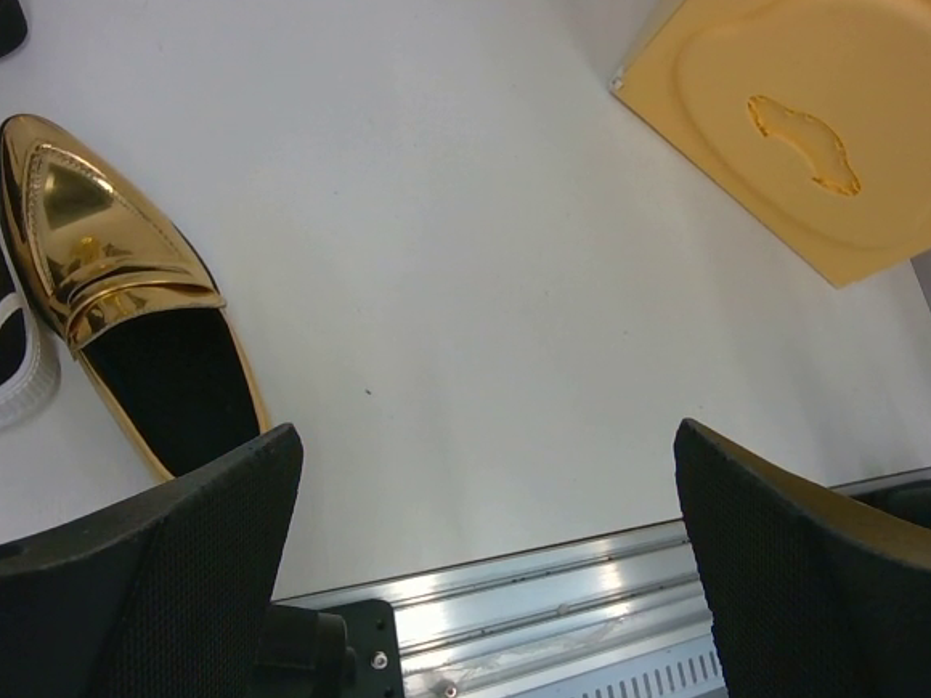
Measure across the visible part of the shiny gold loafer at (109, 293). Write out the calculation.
Physical size ≈ 9.3 cm
Edges: (56, 332), (185, 239)
Apparent size = √((185 - 56)² + (332 - 239)²) = 159 px
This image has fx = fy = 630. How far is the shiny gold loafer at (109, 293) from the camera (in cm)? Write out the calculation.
Depth = focal length · physical size / apparent size = 630 · 9.3 / 159 = 36.8 cm
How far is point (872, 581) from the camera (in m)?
0.070
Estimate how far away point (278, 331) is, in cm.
44.4
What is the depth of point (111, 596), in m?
0.075
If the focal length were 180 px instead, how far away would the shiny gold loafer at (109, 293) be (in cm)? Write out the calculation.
Depth = focal length · physical size / apparent size = 180 · 9.3 / 159 = 10.5 cm
